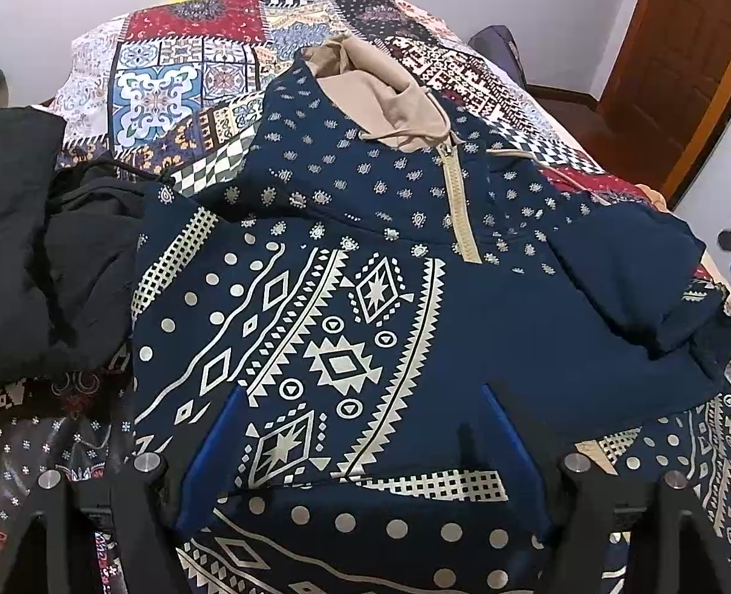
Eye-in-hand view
Quick check: how far is the patchwork bed at (193, 59) from the spot at (190, 48)?
[A] 2 cm
[B] 7 cm
[C] 1 cm
[D] 3 cm
D
How much distance separates the camera from the patterned navy hoodie at (337, 325)?
[A] 20 cm
[B] 31 cm
[C] 49 cm
A
Depth comparison between the patchwork bed at (193, 59) and the spot at (573, 83): which is farther?
[A] the patchwork bed at (193, 59)
[B] the spot at (573, 83)
B
Work out whether the spot at (282, 556) or the spot at (269, 13) is the more distant one.
[A] the spot at (282, 556)
[B] the spot at (269, 13)
B
Estimate the distance between the camera and the spot at (603, 309).
[A] 12 cm
[B] 3 cm
[C] 6 cm
[D] 23 cm
D
